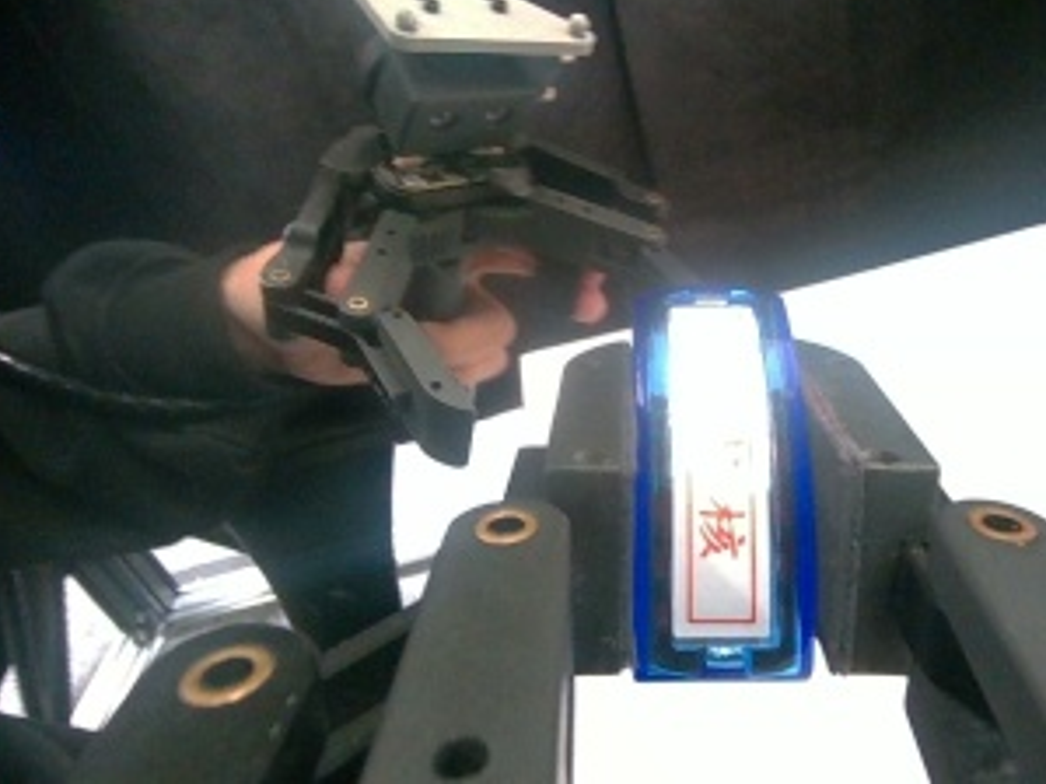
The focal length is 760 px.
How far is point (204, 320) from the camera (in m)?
0.292
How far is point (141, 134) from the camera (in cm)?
110.3
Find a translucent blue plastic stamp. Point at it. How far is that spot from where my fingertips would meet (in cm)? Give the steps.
Where the fingertips would meet: pixel (698, 407), depth ≈ 11.2 cm
Translucent blue plastic stamp: pixel (725, 540), depth ≈ 8.3 cm
Ahead = object depth − fingertip depth = 8.3 − 11.2 = -2.9 cm
Right of the fingertips ≈ 0.1 cm
Down from the fingertips ≈ 1.3 cm
Total distance = √(ahead² + right² + down²) = √((-2.9)² + 0.1² + 1.3²) = 3.2 cm
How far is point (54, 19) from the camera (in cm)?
101.8
